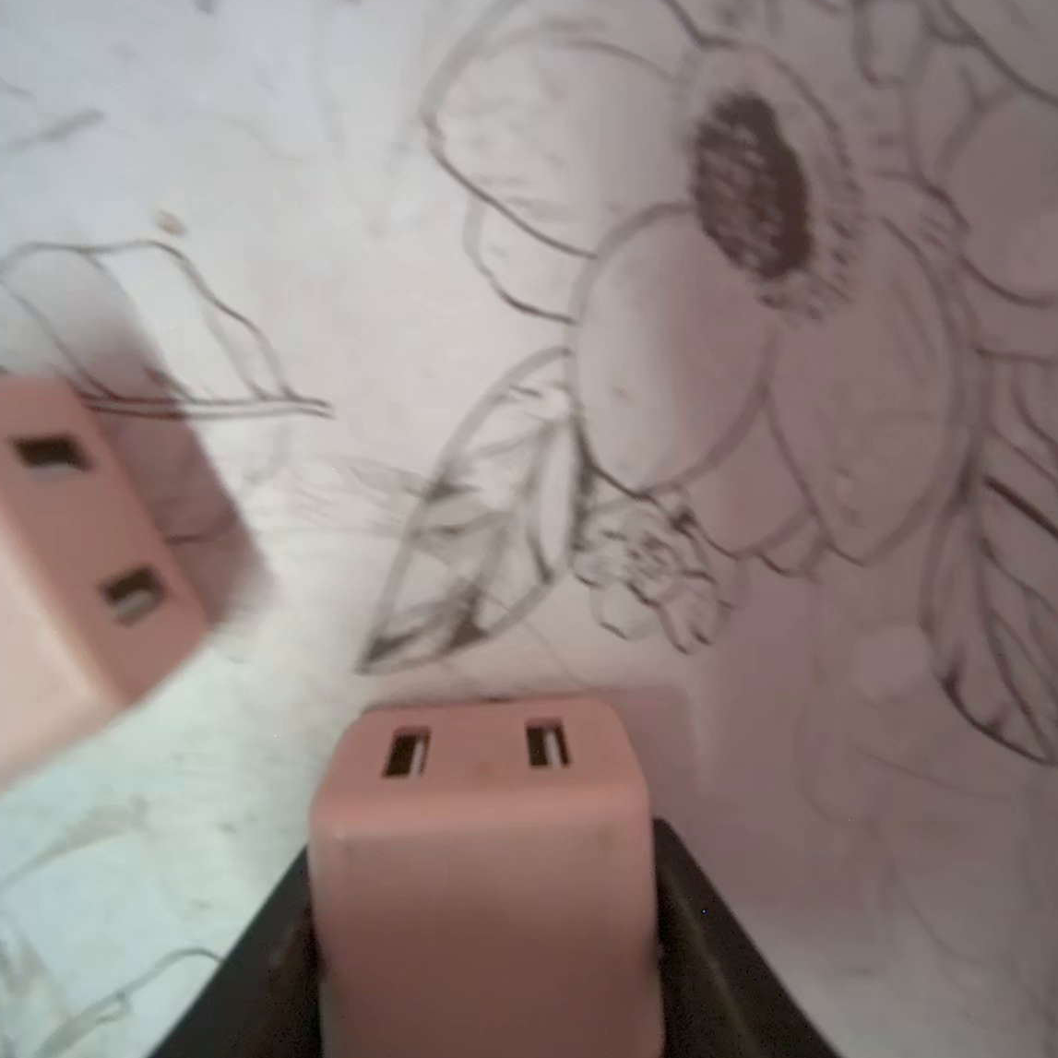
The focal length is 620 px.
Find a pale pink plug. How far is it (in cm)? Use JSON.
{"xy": [481, 870], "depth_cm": 7.0}
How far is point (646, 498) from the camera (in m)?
0.089
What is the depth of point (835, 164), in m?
0.083
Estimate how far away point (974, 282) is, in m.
0.086
